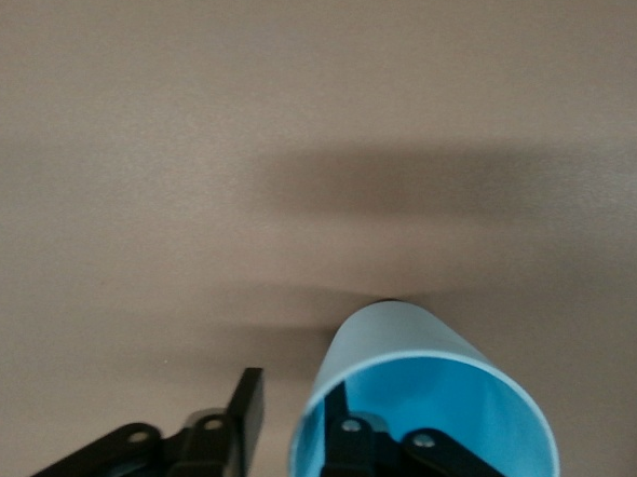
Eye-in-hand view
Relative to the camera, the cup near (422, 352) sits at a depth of 11.7 cm.
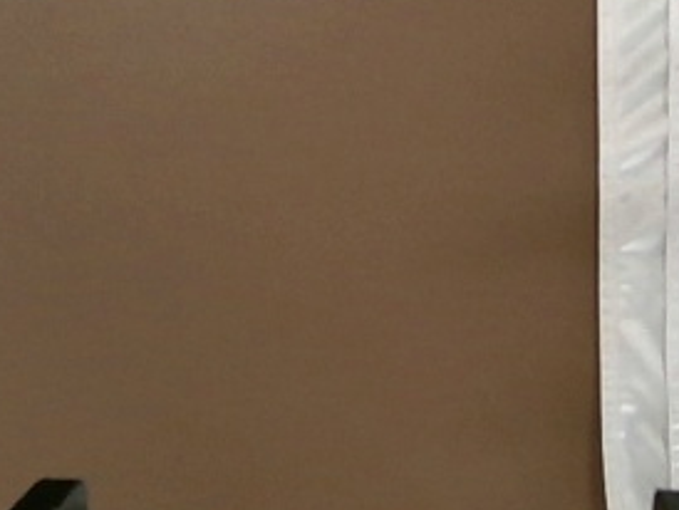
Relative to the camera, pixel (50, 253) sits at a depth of 63.0 cm.
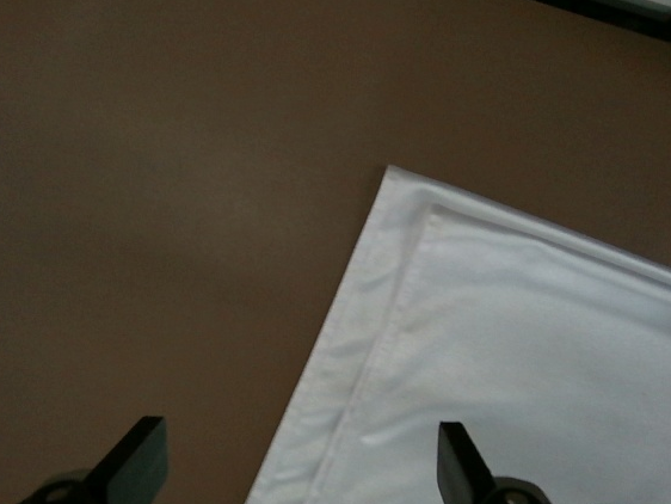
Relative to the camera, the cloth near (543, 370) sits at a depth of 33.9 cm.
